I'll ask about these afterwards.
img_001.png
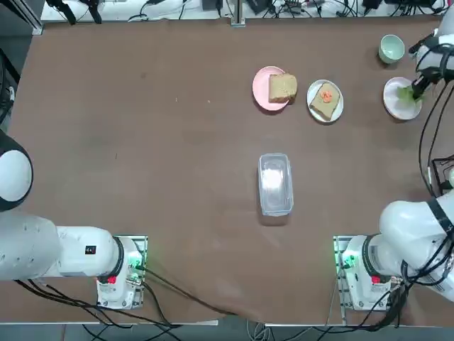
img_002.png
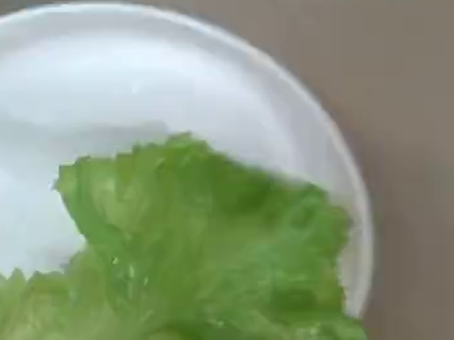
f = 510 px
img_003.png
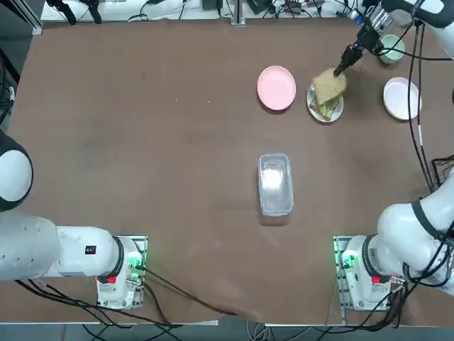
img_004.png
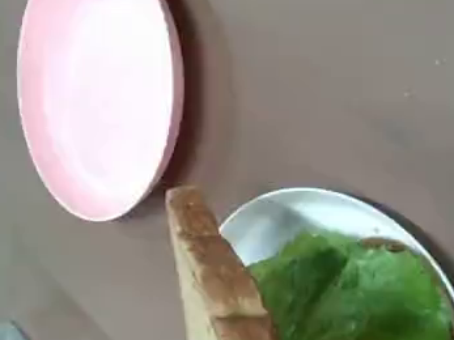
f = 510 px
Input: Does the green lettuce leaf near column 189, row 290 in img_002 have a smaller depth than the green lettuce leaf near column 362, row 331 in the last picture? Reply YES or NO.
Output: YES
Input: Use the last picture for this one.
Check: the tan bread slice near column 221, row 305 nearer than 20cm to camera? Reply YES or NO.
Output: YES
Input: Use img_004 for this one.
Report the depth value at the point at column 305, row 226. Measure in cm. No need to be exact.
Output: 28cm
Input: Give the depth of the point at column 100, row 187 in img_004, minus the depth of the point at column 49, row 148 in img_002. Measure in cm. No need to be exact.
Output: 23cm
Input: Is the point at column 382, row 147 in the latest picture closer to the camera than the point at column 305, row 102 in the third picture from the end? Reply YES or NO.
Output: NO
